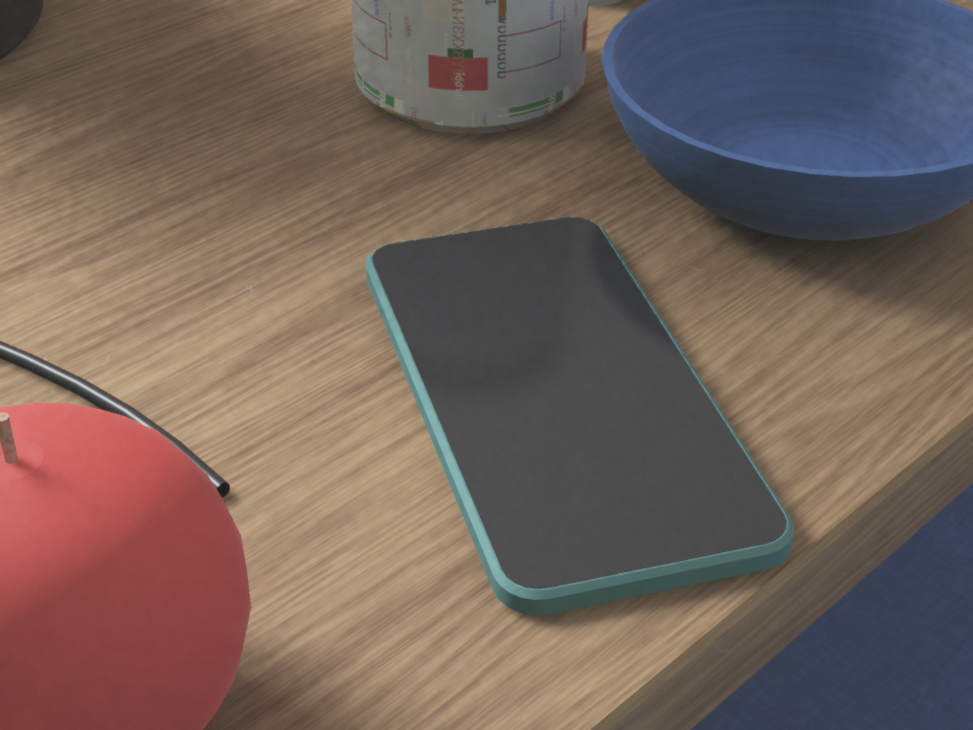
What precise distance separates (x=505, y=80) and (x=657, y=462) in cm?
18.5

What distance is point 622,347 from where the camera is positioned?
0.447 metres

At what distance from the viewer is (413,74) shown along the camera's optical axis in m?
0.545

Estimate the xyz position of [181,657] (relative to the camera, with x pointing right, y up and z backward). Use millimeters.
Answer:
(-57, -55, -302)

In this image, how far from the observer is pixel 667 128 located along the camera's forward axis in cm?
47.3

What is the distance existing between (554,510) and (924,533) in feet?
3.191

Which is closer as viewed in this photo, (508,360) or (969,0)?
(508,360)

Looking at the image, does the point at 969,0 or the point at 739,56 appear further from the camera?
the point at 969,0

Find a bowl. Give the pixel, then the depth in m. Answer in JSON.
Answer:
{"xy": [802, 109], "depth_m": 0.561}

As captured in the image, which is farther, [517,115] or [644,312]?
[517,115]

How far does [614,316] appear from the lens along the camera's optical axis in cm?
45.9

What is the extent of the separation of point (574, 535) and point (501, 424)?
45 mm

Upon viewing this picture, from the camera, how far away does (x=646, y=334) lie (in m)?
0.453

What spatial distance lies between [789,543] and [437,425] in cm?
9.5

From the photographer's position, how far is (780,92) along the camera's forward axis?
22.17 inches

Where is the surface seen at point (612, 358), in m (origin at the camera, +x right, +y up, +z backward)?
(0.034, 0.002, -0.443)

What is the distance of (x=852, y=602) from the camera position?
123.9 centimetres

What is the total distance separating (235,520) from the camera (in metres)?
0.402
